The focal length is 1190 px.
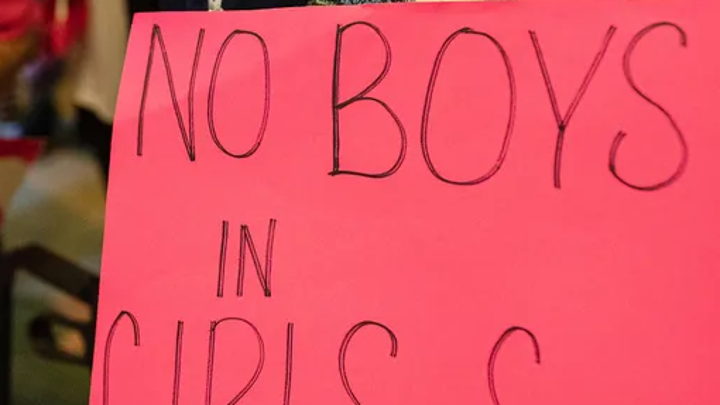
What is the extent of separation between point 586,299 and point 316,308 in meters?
0.16

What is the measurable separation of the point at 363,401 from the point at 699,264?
21cm

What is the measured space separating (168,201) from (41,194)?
263 centimetres

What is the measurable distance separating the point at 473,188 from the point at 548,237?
0.17 feet

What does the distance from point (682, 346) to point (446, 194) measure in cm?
15

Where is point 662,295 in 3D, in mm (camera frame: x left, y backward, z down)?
(-159, -654, 49)

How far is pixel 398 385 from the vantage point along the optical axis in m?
0.71

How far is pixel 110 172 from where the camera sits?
759mm

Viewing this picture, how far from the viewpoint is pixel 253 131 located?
74 centimetres

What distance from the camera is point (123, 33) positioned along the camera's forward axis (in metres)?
2.15

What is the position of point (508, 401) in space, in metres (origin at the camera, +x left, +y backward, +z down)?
(-0.08, -0.68, 0.11)

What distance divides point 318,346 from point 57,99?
2.56 meters

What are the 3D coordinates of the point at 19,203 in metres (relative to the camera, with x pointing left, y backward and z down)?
(0.95, -3.21, 0.00)

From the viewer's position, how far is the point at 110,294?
77cm

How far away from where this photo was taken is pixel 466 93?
692 millimetres

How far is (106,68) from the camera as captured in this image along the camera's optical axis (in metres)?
2.17

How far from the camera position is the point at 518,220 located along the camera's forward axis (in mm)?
679

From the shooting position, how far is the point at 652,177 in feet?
2.14
